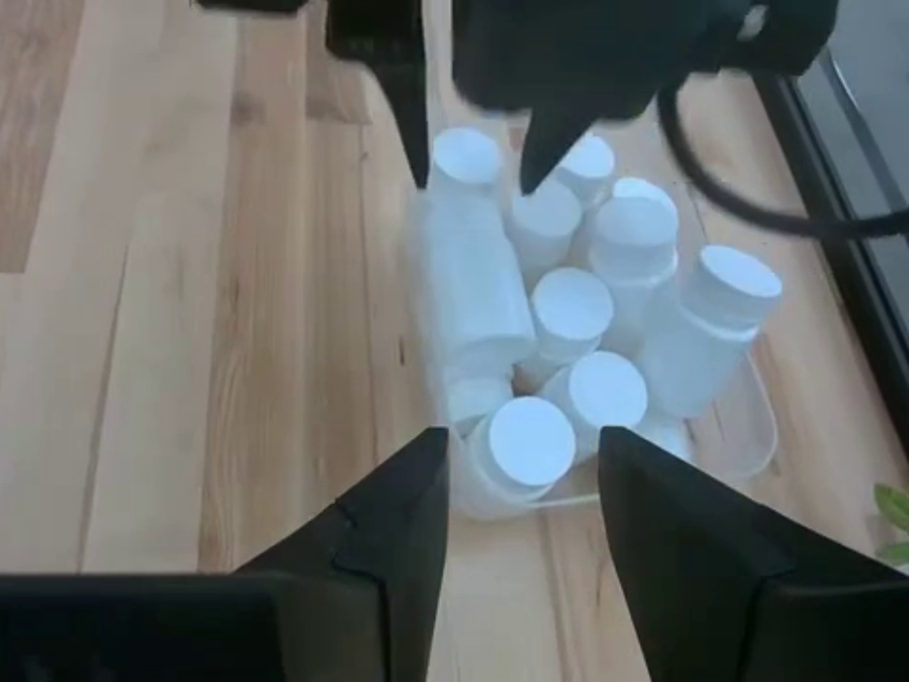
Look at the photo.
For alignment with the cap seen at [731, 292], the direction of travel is right.
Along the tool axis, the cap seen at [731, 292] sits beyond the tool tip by 14.7 centimetres.
